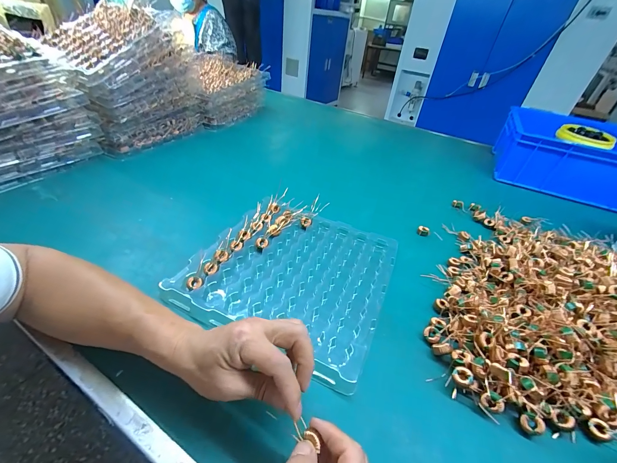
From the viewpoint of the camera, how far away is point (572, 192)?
28.69 inches

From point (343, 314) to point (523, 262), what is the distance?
0.348 m

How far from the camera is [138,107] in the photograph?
0.689 metres

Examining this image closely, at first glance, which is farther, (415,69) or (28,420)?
(415,69)

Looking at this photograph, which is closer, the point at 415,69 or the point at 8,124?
the point at 8,124

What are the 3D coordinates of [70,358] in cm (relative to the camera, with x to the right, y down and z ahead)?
(-26.4, 14.1, 30.3)

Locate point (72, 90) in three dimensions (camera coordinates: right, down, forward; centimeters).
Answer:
(-50.7, -30.4, 58.8)

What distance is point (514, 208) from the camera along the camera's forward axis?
0.886m

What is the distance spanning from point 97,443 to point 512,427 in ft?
3.483

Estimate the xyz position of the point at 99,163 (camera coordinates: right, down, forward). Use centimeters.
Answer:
(-49.7, -16.1, 64.9)

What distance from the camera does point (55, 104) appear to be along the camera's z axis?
1.836ft

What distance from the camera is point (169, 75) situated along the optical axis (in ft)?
2.384

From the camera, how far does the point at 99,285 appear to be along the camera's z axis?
1.014 feet

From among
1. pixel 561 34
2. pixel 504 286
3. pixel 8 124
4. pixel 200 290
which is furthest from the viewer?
pixel 561 34

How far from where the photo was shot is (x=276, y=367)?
233mm

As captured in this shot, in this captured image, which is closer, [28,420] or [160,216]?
[160,216]

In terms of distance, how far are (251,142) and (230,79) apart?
23.9cm

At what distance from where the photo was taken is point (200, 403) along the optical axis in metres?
0.287

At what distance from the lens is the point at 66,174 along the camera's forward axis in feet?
1.992

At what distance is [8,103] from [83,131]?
12.1cm

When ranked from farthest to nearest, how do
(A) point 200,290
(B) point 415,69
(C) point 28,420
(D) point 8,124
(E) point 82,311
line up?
(B) point 415,69 → (C) point 28,420 → (D) point 8,124 → (A) point 200,290 → (E) point 82,311

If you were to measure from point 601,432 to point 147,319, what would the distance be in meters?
0.500

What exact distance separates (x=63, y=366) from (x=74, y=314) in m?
0.059
